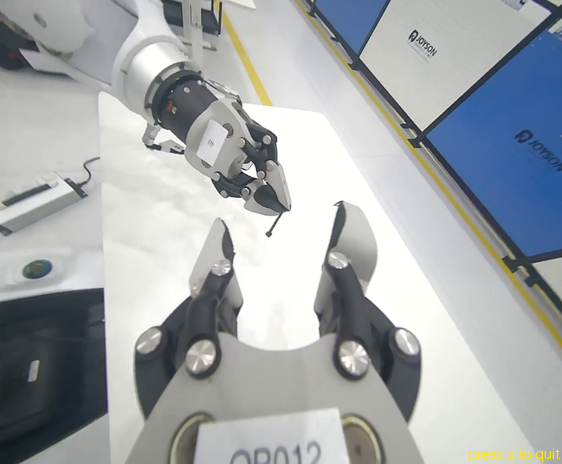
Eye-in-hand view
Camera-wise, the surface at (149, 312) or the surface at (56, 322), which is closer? the surface at (149, 312)
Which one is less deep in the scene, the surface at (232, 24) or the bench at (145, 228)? the bench at (145, 228)
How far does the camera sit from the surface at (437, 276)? around 140.5 centimeters
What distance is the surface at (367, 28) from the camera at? around 231.4 centimeters
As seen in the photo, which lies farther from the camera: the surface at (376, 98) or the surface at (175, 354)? the surface at (376, 98)
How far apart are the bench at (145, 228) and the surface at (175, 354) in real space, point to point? around 30.1 centimeters
